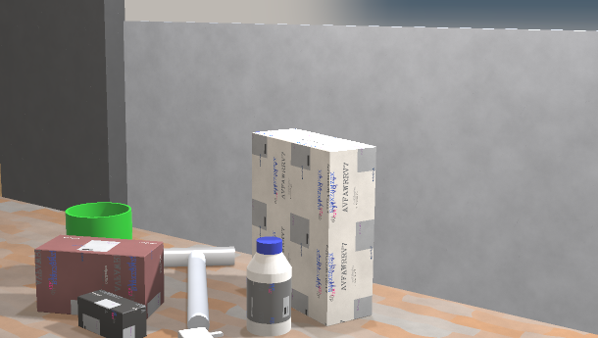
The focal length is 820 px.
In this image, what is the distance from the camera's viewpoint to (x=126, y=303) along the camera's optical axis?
0.931 meters

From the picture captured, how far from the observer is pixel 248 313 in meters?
0.947

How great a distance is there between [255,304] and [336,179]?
6.66 inches

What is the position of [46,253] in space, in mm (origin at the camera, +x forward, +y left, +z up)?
(986, 304, -101)

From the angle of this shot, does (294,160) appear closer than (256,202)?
Yes

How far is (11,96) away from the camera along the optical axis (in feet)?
8.005

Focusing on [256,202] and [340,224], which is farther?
[256,202]

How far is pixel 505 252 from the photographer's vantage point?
1.387m

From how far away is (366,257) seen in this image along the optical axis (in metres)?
0.986

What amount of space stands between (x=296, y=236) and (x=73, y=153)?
1459mm

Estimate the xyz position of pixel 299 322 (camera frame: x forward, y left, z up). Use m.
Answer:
(0.980, -0.001, -0.183)

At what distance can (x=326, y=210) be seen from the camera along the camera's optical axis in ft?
3.101

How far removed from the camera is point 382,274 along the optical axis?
1535 millimetres

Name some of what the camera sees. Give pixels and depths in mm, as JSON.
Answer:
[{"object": "box", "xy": [318, 217], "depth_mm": 961}, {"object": "hammer", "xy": [198, 276], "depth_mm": 1063}]

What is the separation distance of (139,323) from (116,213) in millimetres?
269

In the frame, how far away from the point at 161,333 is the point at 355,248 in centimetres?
24.6

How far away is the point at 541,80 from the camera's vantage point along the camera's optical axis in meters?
1.306
